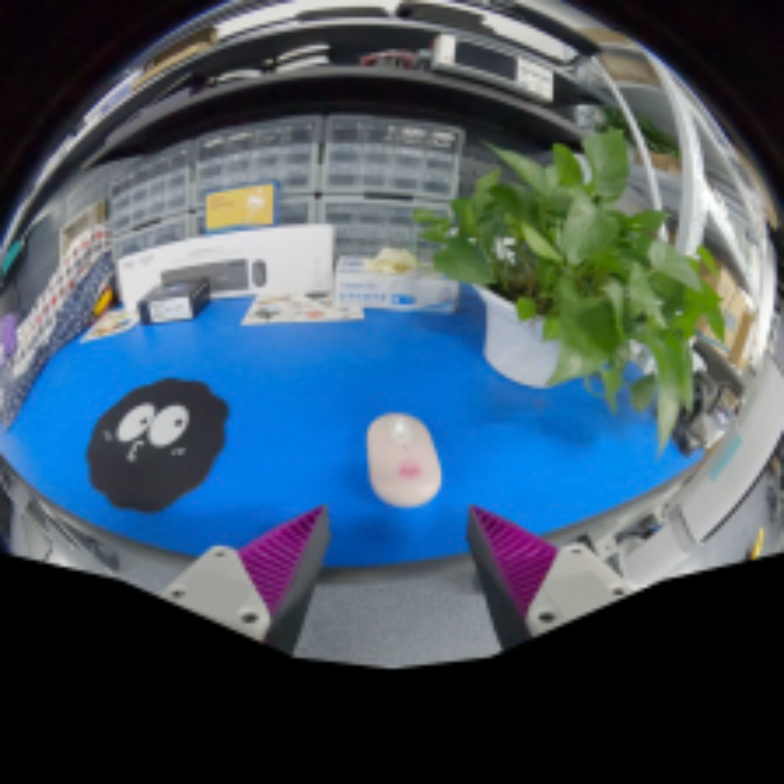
Input: For the small light-coloured mouse, is its width over 3 cm?
Output: yes
